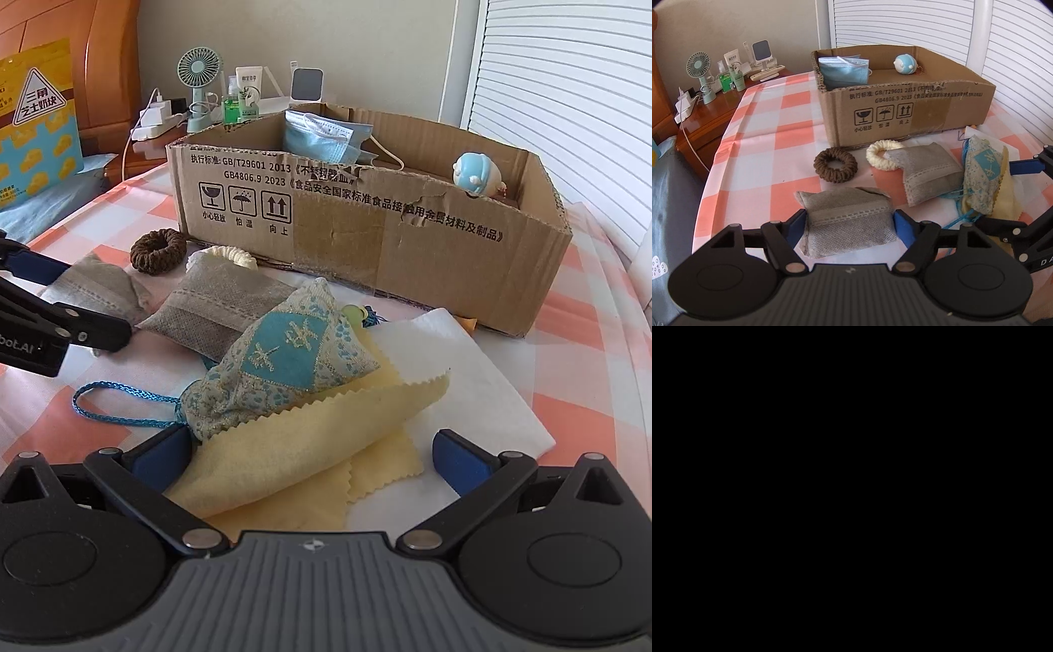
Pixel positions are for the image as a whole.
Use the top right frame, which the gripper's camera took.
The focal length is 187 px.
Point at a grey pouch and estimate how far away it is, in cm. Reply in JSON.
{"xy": [847, 220], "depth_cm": 13.5}
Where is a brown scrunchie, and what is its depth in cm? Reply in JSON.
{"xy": [836, 164], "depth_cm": 20.4}
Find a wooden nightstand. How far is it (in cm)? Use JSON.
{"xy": [714, 113], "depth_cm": 45.3}
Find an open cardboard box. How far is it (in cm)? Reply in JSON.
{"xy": [902, 110], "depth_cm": 19.6}
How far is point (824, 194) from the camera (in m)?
0.152
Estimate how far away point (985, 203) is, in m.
0.133
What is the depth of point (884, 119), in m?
0.199
